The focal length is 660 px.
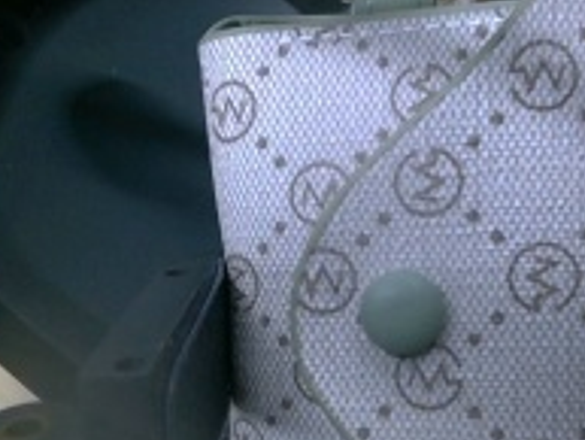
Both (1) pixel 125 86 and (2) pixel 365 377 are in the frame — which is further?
(1) pixel 125 86

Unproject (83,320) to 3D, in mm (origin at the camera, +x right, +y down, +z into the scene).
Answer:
(-73, 35, 236)

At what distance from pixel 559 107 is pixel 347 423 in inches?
1.81

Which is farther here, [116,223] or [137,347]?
[116,223]

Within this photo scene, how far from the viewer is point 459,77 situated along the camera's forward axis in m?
0.07

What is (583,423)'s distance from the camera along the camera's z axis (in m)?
0.07

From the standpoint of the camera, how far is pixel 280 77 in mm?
83

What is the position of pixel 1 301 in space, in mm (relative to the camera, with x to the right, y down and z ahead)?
(-110, 32, 261)

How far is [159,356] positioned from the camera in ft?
0.23

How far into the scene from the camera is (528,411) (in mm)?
76

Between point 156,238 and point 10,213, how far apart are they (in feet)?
0.26

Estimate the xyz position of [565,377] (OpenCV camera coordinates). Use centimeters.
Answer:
(3.3, 1.9, 7.5)

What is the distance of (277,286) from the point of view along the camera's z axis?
0.09 m

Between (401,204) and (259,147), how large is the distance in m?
0.02

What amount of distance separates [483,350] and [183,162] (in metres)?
0.17

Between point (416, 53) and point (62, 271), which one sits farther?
point (62, 271)

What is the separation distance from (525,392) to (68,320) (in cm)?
19.7

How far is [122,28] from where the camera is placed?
0.845 ft

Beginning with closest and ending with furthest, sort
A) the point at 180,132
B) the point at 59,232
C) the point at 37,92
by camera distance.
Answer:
the point at 180,132, the point at 59,232, the point at 37,92

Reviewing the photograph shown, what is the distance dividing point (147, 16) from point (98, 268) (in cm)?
9.4

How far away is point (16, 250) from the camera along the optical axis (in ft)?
0.86

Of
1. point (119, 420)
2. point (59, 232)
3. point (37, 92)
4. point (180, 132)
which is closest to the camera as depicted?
point (119, 420)

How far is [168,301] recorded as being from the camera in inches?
3.30
